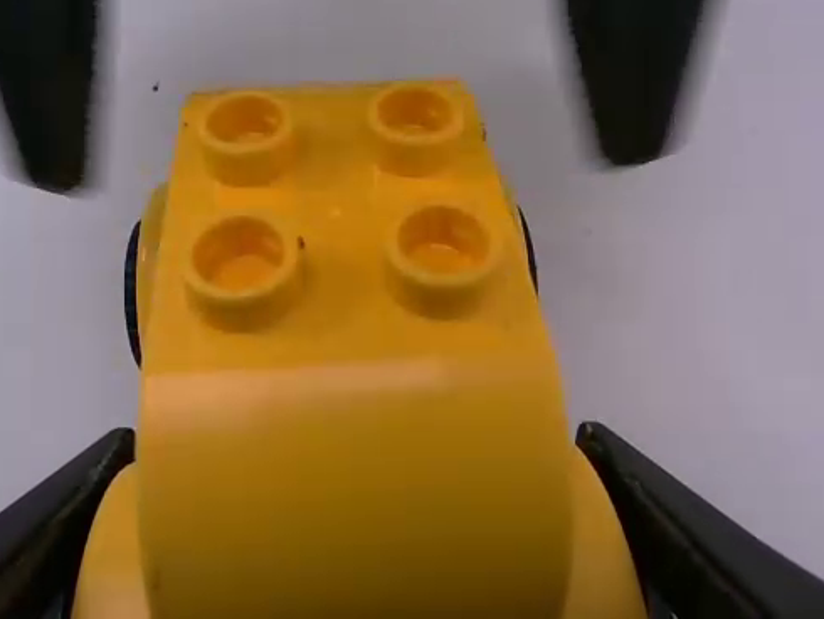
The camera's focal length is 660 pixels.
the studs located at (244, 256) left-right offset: 0.4 in left
